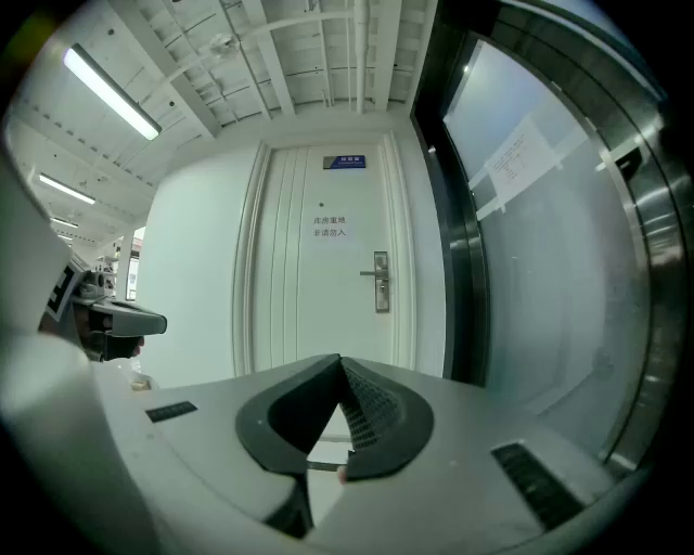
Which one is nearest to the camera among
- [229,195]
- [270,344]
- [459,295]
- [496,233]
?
[496,233]

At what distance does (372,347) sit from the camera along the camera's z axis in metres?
0.836

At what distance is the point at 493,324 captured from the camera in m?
0.598

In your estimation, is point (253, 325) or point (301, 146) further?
point (301, 146)

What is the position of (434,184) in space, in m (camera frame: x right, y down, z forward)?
(0.565, -0.588, 0.889)

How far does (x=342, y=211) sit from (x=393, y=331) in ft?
2.436

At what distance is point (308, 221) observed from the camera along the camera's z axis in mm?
940

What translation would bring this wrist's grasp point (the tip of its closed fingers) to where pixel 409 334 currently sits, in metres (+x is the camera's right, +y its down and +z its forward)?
(0.338, 0.247, 0.687)

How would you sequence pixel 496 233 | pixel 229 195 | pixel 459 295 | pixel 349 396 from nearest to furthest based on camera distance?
pixel 349 396, pixel 496 233, pixel 459 295, pixel 229 195

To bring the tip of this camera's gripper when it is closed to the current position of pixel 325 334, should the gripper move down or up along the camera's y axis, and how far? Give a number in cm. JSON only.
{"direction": "down", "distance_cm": 25.9}

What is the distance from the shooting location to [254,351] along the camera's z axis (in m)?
0.843

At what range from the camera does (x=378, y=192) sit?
0.955 meters

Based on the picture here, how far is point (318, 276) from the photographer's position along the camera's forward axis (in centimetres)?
89.6

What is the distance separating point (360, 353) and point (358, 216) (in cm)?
78.5

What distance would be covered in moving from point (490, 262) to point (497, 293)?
5.82 inches

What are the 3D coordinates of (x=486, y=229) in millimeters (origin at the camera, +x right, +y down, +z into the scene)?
(692, -234, 642)

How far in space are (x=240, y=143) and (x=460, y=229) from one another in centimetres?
177.6

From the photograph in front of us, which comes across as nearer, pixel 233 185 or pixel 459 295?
pixel 459 295

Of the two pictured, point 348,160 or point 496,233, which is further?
point 348,160

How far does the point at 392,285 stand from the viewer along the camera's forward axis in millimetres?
862

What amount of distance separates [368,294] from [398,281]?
0.177 meters

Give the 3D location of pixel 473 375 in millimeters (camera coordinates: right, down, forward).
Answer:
(678, 526, 659)

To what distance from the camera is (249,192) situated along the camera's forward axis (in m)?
0.927

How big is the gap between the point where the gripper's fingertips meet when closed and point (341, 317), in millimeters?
775

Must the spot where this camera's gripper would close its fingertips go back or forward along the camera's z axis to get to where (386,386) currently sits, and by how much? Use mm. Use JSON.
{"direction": "back", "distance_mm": 37}

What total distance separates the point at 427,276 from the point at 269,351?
0.988 metres

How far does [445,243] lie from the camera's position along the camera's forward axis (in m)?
0.835
